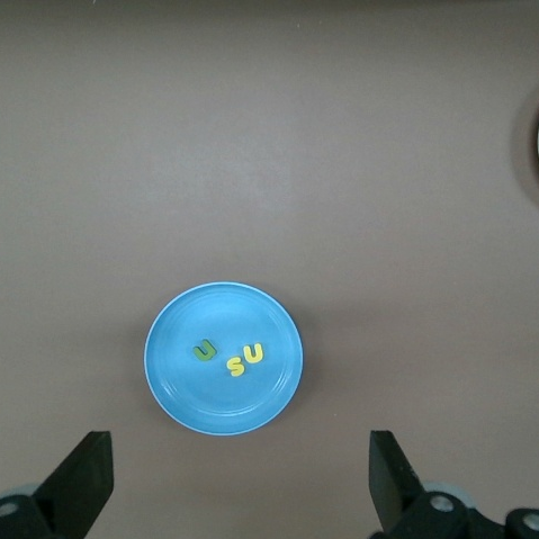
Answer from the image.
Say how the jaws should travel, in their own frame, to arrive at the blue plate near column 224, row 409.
5.1 cm to the left, 14.9 cm down and 39.7 cm forward
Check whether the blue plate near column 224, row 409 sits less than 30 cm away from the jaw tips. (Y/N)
N
